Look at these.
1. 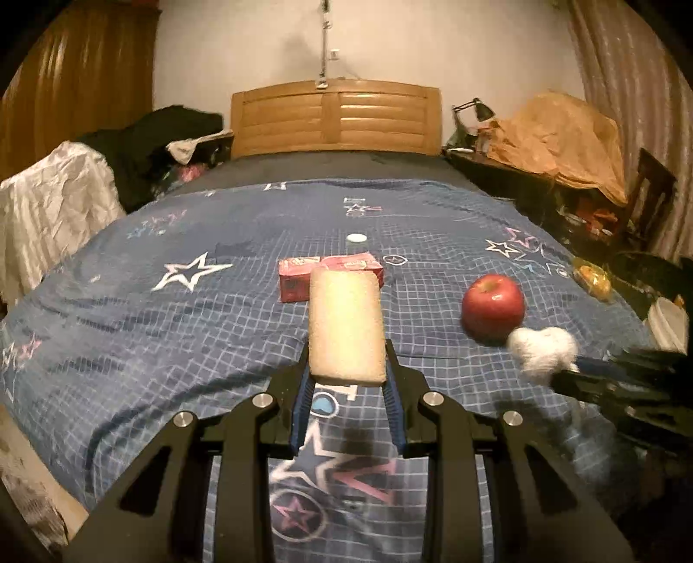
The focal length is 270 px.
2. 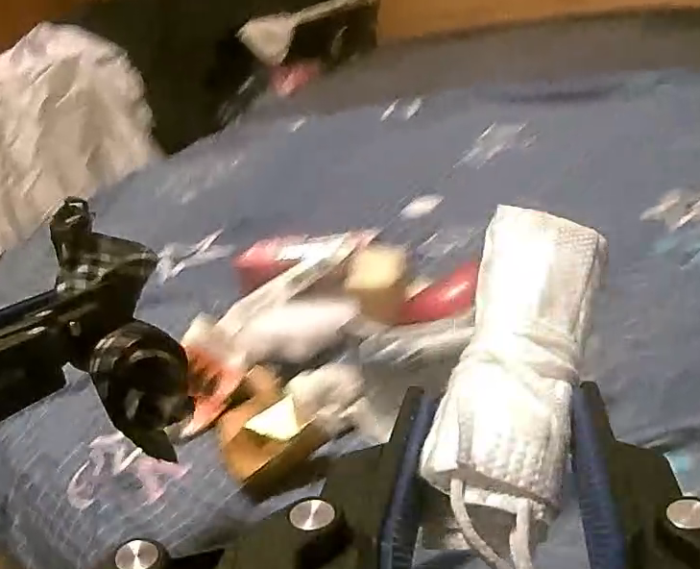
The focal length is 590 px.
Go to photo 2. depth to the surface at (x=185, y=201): 39.2 inches
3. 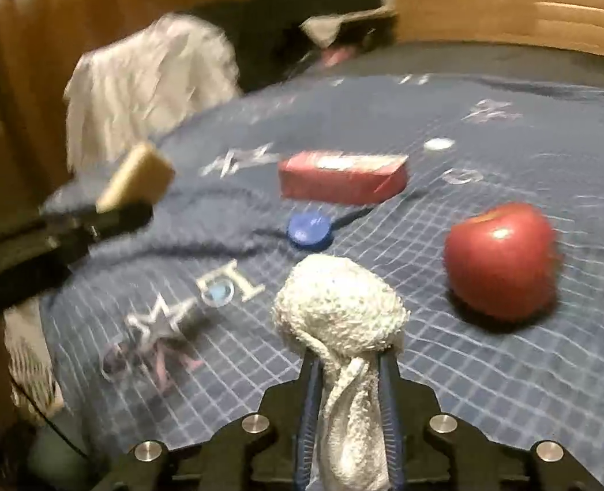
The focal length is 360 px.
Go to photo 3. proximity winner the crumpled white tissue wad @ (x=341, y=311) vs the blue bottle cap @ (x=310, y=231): the crumpled white tissue wad
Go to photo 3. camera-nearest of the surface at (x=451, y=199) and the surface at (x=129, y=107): the surface at (x=451, y=199)
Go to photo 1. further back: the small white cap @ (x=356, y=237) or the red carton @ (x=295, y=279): the small white cap
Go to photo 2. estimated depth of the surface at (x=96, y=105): 60.2 inches
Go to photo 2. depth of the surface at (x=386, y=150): 36.7 inches
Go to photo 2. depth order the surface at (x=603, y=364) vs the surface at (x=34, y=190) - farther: the surface at (x=34, y=190)
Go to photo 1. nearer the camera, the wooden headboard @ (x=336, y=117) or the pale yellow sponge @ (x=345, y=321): the pale yellow sponge
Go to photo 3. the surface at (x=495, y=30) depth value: 52.2 inches
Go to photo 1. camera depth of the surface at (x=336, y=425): 7.5 inches
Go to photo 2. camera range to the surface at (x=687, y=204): 18.6 inches
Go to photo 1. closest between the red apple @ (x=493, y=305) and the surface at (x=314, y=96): the red apple @ (x=493, y=305)
